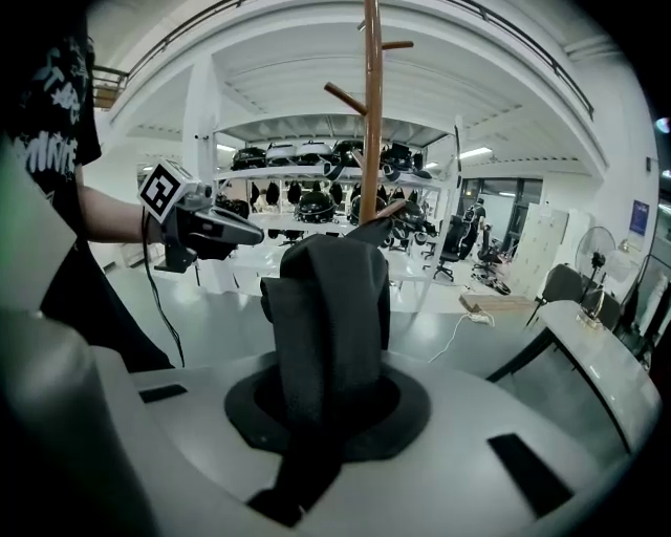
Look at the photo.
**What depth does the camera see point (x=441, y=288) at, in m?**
2.40 m

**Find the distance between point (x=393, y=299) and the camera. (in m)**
1.83 m

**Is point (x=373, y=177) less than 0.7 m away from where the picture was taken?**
yes

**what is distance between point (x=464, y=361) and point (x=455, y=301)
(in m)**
1.43 m

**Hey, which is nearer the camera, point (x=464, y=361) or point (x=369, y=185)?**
point (x=369, y=185)

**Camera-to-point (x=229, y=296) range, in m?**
1.47 m

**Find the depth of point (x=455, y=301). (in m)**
2.06 m

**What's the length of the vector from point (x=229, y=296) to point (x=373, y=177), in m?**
1.76 m

